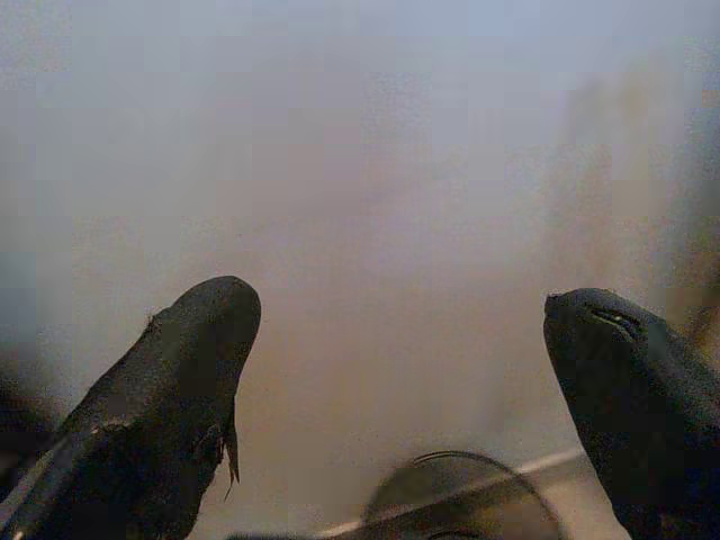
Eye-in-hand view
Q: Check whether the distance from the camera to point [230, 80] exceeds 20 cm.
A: Yep
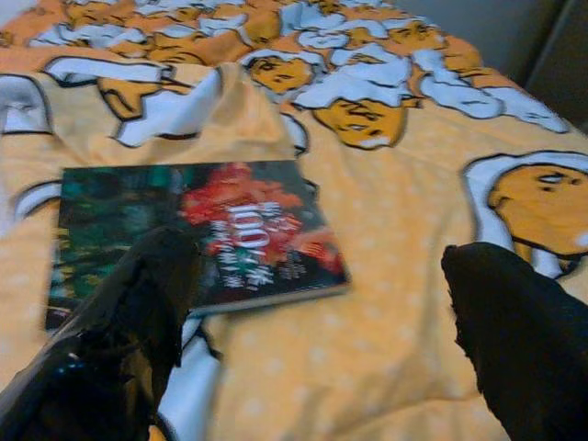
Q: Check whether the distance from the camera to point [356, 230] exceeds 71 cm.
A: Nope
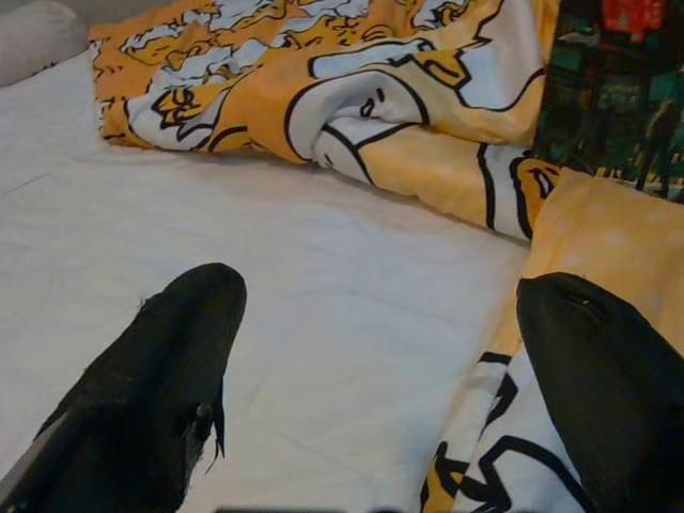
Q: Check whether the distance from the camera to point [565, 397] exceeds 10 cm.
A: Nope
